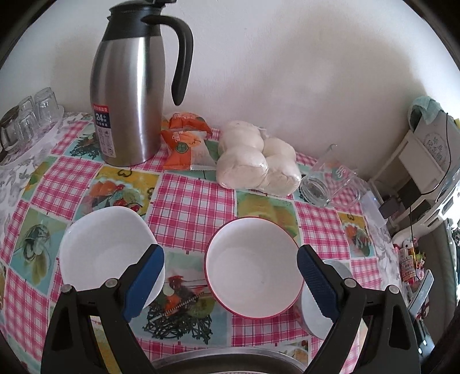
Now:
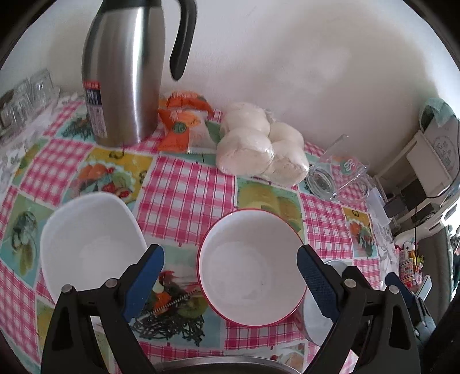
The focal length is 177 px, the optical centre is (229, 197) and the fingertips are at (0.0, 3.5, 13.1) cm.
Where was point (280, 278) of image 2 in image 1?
[279, 277]
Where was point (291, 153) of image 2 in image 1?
[284, 166]
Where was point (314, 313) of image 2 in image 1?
[313, 310]
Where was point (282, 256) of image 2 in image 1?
[280, 258]
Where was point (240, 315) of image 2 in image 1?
[244, 309]
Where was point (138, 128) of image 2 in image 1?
[144, 149]
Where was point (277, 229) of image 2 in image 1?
[274, 235]
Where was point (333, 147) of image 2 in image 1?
[323, 157]
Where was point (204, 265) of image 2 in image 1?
[209, 269]
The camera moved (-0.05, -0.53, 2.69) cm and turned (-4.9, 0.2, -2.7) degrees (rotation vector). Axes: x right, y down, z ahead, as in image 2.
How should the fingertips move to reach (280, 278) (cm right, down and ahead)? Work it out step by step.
Same point in image 1: (279, 277)
Lens distortion: too large to triangulate
Depth by eye: about 17.1 cm
Right of the camera: about 5.5 cm
Down from the camera: about 8.6 cm
From the fingertips = (right, down, depth) - fingertips = (5.5, 8.6, 17.1) - (0.0, 3.5, 13.1) = (5.5, 5.1, 4.0) cm
If I closed now, would that point be between the fingertips? no
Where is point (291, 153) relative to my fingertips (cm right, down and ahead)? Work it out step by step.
Same point in image 1: (284, 166)
Lens distortion: small
With the camera's turn undone = (284, 166) rotated by (4.9, -0.2, 2.7) degrees = (286, 153)
Shift in x = 286 - 291 = -5 px, too small to triangulate
Depth by eye: about 23.4 cm
Right of the camera: about 8.9 cm
Down from the camera: about -6.2 cm
From the fingertips = (right, down, depth) - fingertips = (8.9, -6.2, 23.4) - (0.0, 3.5, 13.1) = (8.9, -9.7, 10.3) cm
If I closed now, would that point be between the fingertips? no
